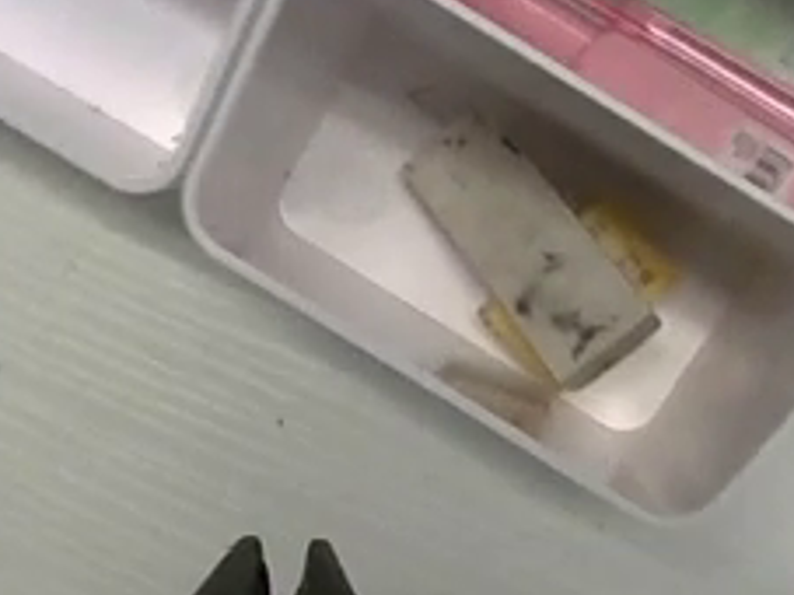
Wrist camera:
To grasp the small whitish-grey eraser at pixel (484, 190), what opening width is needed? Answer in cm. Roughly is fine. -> 2 cm
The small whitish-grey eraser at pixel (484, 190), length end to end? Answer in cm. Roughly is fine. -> 5 cm
